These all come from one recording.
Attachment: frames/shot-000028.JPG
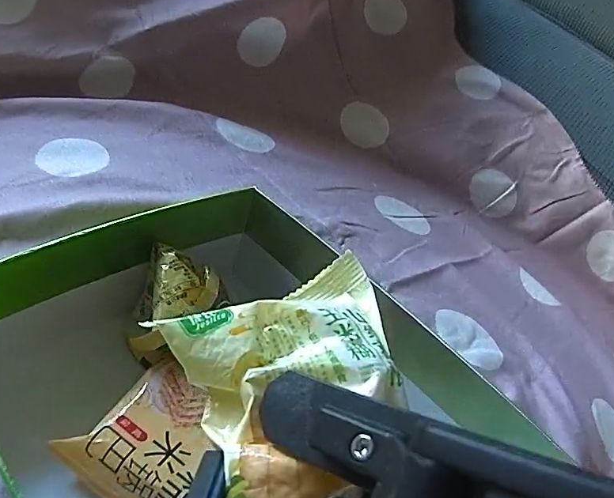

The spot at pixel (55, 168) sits 36.9 cm from the camera.
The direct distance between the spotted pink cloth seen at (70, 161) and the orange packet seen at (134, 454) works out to 29.2 cm.
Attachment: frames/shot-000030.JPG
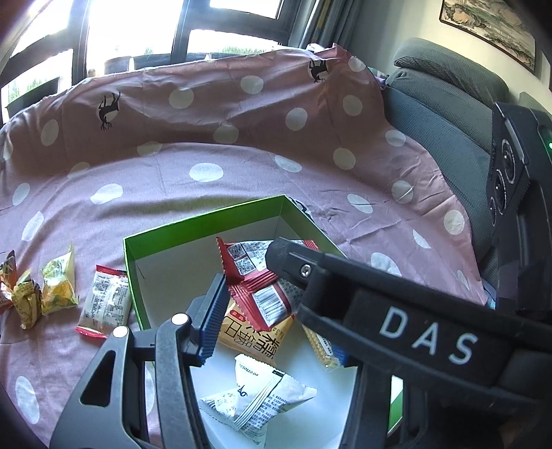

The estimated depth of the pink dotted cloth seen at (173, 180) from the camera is 35.3 cm.
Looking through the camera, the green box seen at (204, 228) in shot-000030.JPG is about 22.5 cm away.
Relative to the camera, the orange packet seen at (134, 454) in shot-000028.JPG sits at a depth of 18.0 cm.
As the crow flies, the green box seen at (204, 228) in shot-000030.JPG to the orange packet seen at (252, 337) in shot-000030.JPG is 12.6 cm.
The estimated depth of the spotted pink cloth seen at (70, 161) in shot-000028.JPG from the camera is 38.3 cm.
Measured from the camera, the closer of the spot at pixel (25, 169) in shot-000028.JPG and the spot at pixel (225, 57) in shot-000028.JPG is the spot at pixel (25, 169) in shot-000028.JPG.
